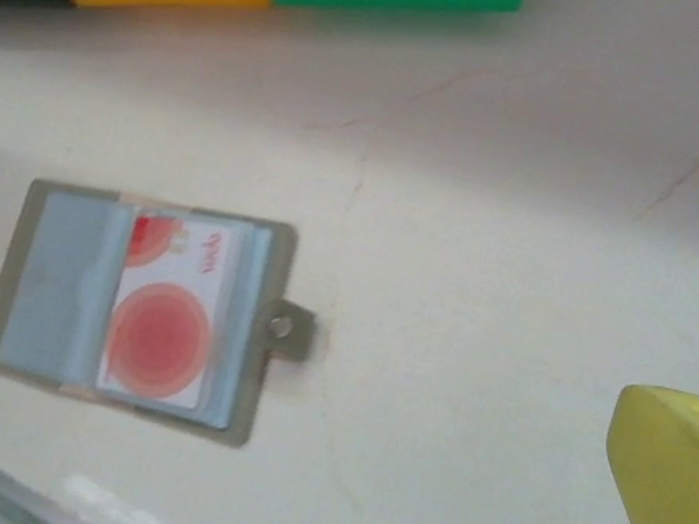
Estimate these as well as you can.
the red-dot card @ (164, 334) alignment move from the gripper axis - left 6 centimeters and down 12 centimeters
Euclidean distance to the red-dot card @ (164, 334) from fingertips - 22 centimeters
